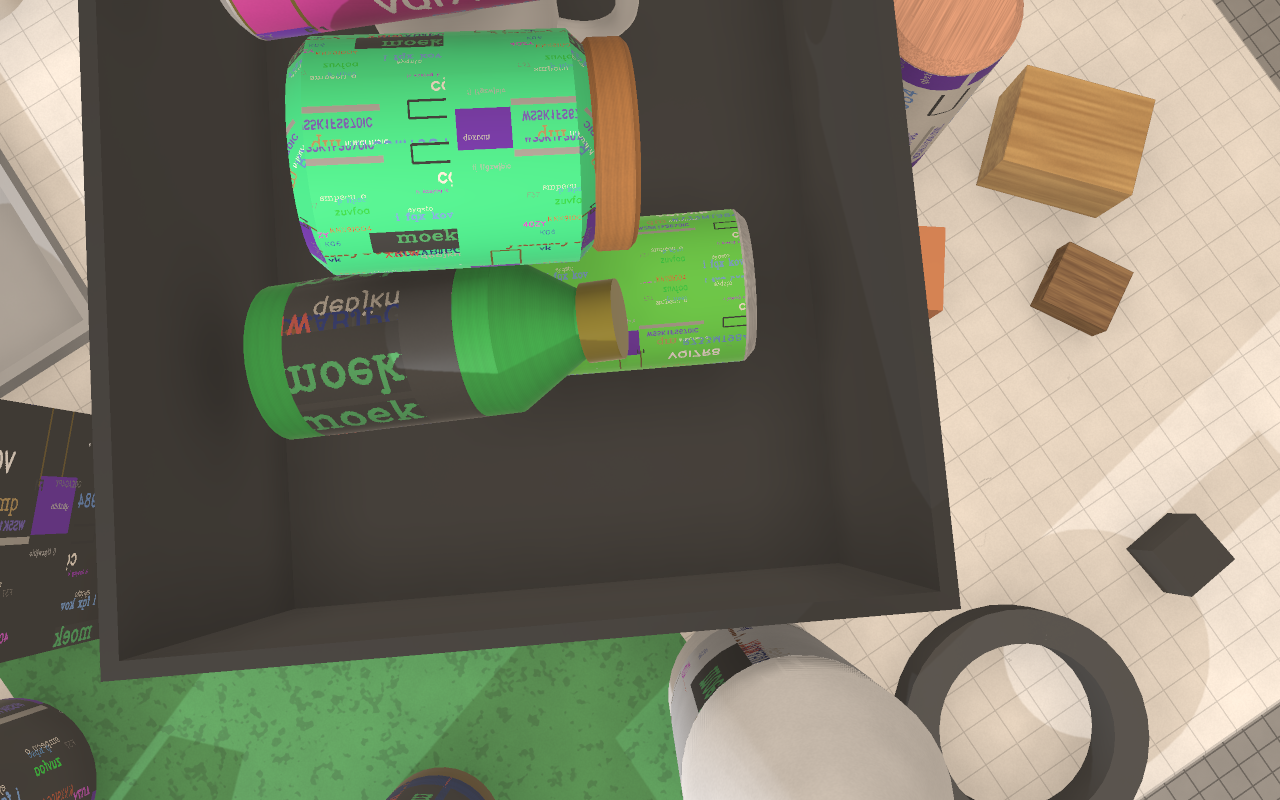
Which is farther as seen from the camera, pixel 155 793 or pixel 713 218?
pixel 155 793

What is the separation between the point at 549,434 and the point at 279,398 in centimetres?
13.9

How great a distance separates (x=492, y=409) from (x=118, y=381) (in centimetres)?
12.4

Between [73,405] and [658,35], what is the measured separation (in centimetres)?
32.6

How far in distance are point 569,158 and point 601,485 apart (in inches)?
7.68

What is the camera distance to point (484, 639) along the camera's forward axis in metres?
0.33

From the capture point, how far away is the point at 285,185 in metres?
0.51

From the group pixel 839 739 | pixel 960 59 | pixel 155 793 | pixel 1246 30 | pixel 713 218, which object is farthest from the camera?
pixel 1246 30

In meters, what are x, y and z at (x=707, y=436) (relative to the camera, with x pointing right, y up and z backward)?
(0.031, -0.017, -0.499)

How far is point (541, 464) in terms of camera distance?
19.60 inches

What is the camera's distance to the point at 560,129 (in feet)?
1.11

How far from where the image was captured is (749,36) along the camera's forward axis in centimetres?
51.8

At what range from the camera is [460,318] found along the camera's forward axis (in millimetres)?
379

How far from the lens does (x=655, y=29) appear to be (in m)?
0.52

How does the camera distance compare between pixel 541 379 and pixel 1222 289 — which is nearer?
pixel 541 379

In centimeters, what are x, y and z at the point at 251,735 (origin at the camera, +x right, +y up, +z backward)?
(-17.6, -15.2, -48.9)

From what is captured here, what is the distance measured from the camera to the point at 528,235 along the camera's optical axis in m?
0.35
